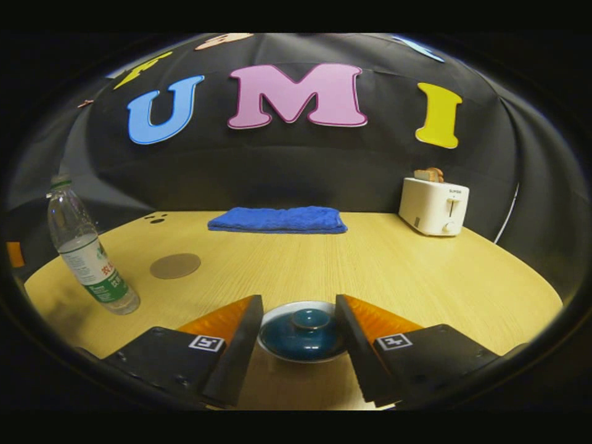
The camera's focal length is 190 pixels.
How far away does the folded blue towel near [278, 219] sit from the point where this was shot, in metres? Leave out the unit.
0.484

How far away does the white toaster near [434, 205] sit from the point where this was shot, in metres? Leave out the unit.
0.370

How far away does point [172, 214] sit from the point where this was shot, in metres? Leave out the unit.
0.602

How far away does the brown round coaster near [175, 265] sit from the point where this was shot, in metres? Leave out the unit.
0.282

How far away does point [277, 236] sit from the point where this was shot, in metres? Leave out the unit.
0.423

